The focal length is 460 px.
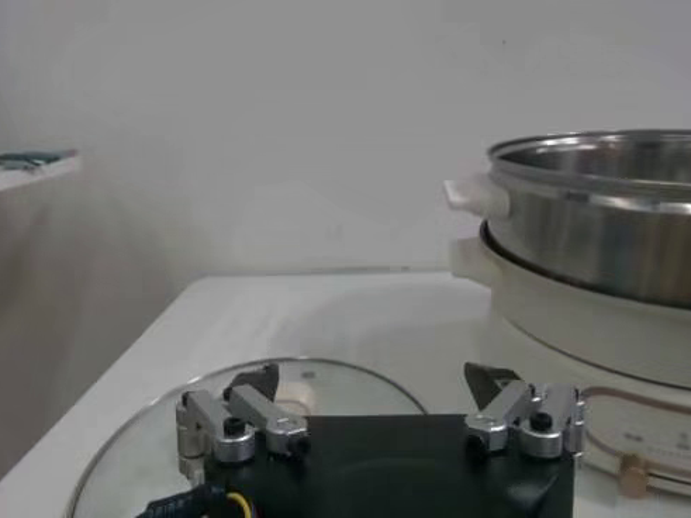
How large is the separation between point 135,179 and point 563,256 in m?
0.64

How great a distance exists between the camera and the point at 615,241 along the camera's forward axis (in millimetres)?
277

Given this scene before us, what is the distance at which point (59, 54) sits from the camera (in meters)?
0.67

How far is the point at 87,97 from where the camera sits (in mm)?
686

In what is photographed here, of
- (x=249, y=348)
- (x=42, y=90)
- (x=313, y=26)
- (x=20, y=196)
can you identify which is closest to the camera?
(x=249, y=348)

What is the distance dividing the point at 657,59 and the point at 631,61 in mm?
34

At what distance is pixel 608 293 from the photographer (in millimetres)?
289

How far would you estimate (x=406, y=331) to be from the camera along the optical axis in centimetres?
56.1

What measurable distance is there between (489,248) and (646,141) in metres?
0.23

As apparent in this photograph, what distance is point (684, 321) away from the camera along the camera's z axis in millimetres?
269

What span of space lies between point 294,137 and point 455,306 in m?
0.33

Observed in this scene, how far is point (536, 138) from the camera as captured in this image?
0.46 meters

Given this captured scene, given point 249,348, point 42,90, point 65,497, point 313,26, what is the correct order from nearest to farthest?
1. point 65,497
2. point 249,348
3. point 313,26
4. point 42,90

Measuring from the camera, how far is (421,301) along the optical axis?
2.076ft

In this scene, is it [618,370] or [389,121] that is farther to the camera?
[389,121]

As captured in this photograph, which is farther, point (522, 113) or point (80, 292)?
point (80, 292)

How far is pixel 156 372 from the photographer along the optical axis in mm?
505

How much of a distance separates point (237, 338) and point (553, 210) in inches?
15.65

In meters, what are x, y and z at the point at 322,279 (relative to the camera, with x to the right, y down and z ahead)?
(-0.035, 0.032, 0.725)

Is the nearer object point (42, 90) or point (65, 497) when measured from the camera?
point (65, 497)

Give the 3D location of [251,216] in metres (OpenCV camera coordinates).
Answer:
(-0.148, -0.067, 0.729)

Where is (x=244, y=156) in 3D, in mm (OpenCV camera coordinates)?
(-152, -153, 697)

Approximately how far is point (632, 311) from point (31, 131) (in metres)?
0.82
